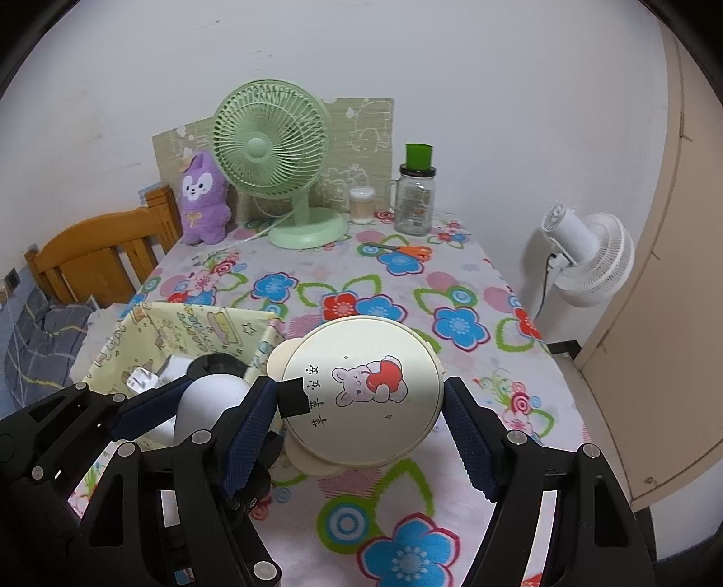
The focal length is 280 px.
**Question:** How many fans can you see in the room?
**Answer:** Two fans.

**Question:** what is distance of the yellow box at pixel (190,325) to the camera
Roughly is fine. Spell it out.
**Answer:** two hundred sixty-one millimetres

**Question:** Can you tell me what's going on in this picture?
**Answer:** A black gripper holds a round cream object with a cartoon animal on it above a table with a colourful floral cover, with fans, a purple plush toy, a jar and a patterned box around it.

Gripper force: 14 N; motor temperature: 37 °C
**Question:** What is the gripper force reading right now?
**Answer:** The gripper force reads 14 N.

